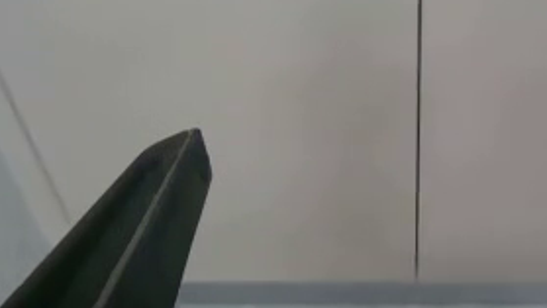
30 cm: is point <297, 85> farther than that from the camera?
yes

